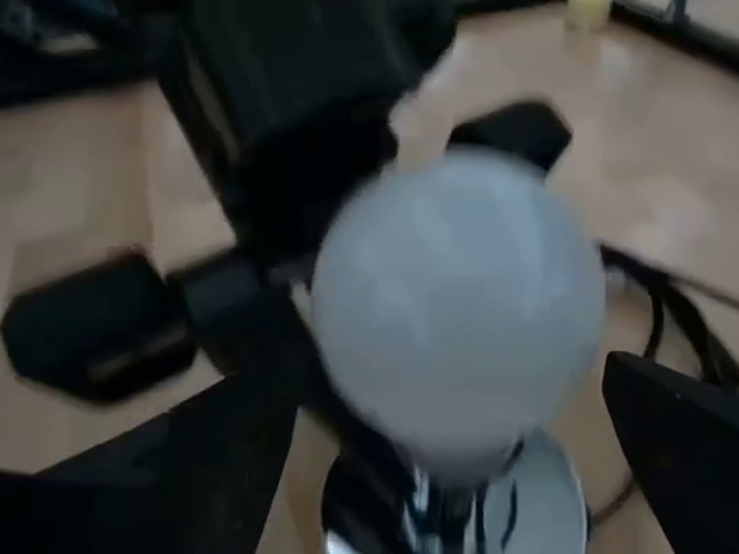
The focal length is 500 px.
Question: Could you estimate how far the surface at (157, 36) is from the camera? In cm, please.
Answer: 17 cm

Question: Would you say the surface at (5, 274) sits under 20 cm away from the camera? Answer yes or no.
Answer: no

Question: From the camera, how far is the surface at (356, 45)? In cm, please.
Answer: 12 cm

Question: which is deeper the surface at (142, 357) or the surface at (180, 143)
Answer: the surface at (180, 143)

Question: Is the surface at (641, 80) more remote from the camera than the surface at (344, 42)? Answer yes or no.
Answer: yes

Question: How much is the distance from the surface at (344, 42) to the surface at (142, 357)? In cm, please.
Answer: 11 cm

